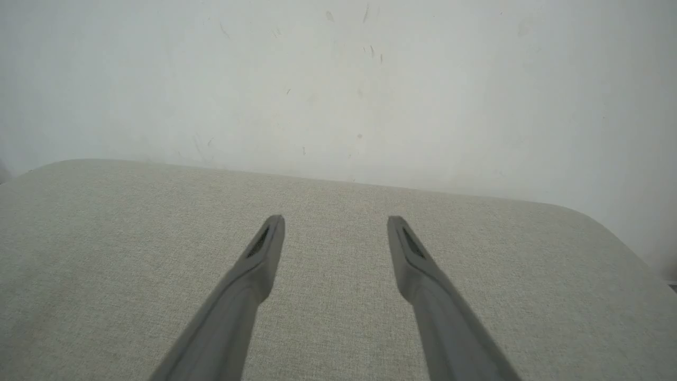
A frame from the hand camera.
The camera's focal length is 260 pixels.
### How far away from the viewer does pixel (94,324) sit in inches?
8.7 in

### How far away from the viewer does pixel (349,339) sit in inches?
8.8 in

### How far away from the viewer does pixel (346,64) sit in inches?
19.3 in

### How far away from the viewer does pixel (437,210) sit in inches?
15.9 in

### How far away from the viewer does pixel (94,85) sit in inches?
22.7 in

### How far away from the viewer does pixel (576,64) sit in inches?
17.3 in

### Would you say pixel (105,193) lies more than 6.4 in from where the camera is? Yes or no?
yes

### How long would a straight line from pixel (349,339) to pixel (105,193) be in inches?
16.6 in

